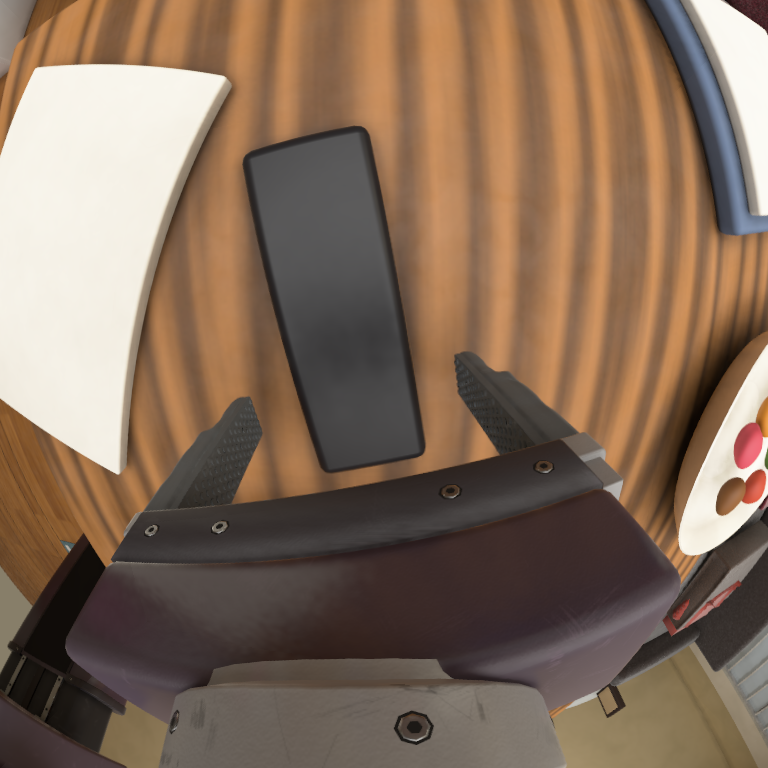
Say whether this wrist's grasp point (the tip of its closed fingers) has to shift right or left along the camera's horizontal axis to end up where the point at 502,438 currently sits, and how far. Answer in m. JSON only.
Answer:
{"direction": "right", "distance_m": 0.060}

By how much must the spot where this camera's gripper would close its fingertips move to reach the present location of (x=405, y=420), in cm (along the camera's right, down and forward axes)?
(2.8, 1.5, 2.0)

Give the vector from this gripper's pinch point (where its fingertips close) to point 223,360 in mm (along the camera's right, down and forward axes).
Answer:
(-82, -20, 14)

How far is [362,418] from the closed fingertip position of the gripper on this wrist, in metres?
0.022

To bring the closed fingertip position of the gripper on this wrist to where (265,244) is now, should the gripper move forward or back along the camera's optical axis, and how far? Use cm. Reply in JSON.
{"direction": "back", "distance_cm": 2.1}

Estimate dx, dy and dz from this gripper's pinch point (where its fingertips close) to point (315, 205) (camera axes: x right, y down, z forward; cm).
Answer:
(-1.9, -9.6, -2.7)

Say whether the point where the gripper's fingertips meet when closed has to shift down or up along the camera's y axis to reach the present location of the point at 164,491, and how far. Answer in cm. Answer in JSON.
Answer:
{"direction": "down", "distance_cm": 3.1}

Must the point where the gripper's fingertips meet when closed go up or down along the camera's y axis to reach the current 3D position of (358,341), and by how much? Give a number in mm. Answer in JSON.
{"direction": "up", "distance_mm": 29}

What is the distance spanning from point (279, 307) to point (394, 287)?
6.1 cm

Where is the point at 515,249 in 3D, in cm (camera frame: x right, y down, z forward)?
(7.8, -7.9, 18.6)

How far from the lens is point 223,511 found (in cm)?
7.2

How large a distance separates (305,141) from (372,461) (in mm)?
187

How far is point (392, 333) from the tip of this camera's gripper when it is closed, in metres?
0.039

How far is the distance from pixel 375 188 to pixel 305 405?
0.125m

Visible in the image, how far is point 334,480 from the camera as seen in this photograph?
0.771 ft

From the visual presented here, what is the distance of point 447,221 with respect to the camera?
0.587 feet

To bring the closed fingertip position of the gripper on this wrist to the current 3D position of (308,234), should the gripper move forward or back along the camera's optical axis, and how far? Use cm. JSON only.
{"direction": "back", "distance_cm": 2.2}

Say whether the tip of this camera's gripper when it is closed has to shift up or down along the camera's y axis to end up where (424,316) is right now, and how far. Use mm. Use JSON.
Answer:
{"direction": "up", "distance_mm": 45}

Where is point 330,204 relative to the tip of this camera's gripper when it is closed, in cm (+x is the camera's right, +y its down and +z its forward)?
(-1.1, -9.6, -2.6)

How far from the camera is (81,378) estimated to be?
179 millimetres
